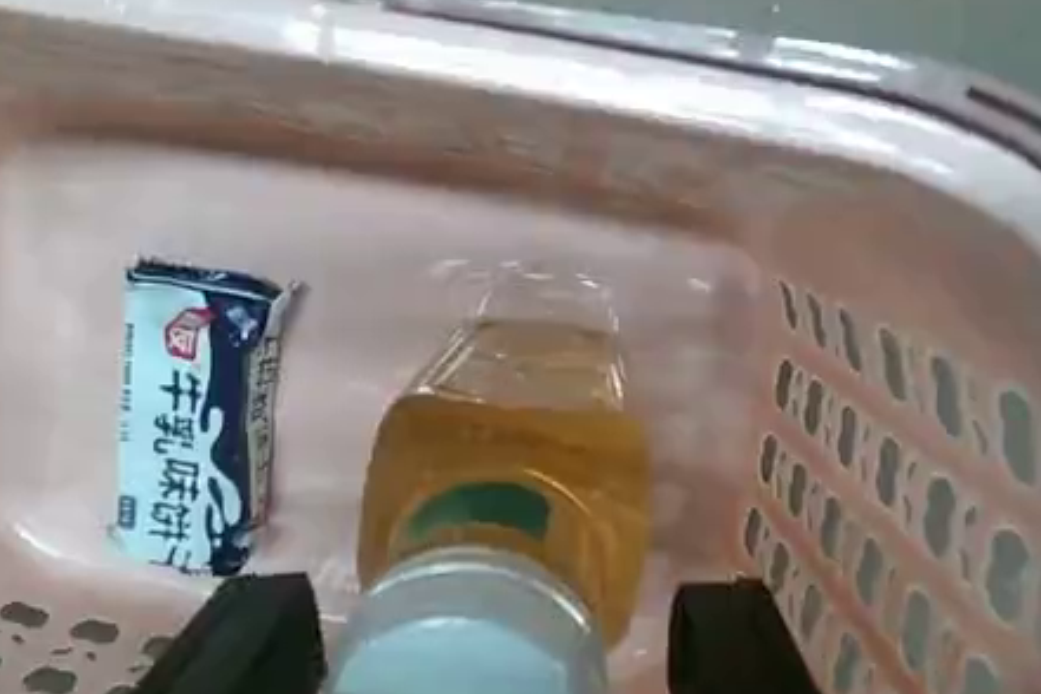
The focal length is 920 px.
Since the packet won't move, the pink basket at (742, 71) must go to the left in the image to meet it.
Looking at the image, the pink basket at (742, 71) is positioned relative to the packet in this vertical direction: up.
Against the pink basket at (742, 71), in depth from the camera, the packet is farther.
